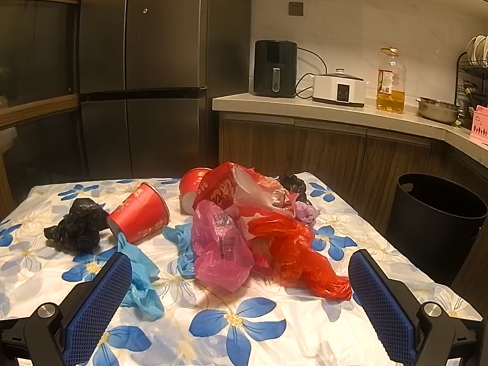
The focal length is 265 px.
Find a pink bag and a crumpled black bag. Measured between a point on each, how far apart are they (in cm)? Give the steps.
Pink bag: pixel (220, 253), depth ~ 26.8 cm
Crumpled black bag: pixel (77, 225), depth ~ 31.4 cm
Difference across the image ~ 20.5 cm
Depth difference = 31.4 - 26.8 = 4.6 cm
Straight-line distance = sqrt(difference across the image**2 + depth difference**2) = sqrt(20.5**2 + 4.6**2) = 21.0 cm
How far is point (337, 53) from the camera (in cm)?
132.5
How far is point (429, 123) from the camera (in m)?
0.890
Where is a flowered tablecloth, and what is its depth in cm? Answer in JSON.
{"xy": [240, 364], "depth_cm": 21.2}
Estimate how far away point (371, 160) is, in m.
0.973
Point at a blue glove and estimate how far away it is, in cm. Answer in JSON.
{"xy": [142, 279], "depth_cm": 26.2}
